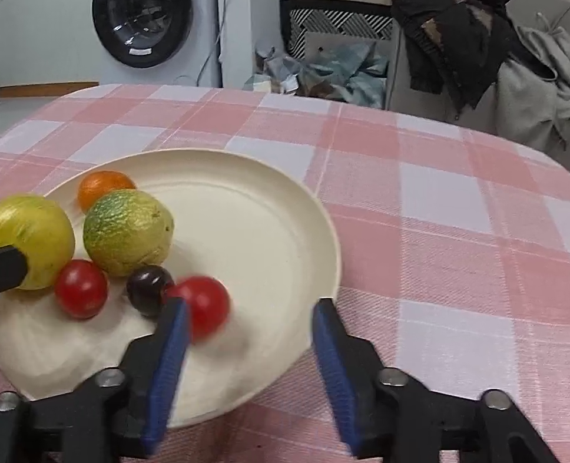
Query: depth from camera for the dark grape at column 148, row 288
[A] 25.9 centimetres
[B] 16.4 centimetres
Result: [B]
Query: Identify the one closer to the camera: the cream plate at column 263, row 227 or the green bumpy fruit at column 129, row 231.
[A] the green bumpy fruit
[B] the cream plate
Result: [A]
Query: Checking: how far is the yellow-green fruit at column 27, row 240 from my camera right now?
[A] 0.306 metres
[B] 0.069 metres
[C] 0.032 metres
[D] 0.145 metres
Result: [D]
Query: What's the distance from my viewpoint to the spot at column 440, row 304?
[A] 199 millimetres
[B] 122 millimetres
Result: [A]
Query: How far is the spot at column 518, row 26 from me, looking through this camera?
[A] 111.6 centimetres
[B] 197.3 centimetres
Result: [A]
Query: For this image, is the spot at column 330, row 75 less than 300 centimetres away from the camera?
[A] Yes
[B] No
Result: [A]
